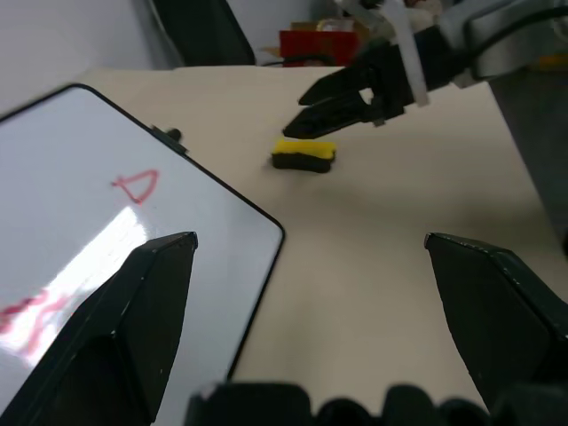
1. Pick the farther one: pixel (x=484, y=72) or pixel (x=49, y=304).
pixel (x=484, y=72)
2. quick check: pixel (x=136, y=217) or pixel (x=482, y=385) closer to cam?
pixel (x=482, y=385)
3. Tell me the distance from the viewpoint to pixel (x=145, y=133). (in cm) Just the number.
26.9
4. Can you estimate how far pixel (x=136, y=217) is from pixel (x=482, y=385)? (in cm) Just the number.
20.7
5. Say the depth of pixel (x=82, y=85). (in cm) Just the number.
26.1
6. From this vantage point, how far off is pixel (x=118, y=344)? (in cm) Just the number.
5.8
7. How far is pixel (x=82, y=85) away from pixel (x=49, y=304)? (in cm) Just the number.
17.2
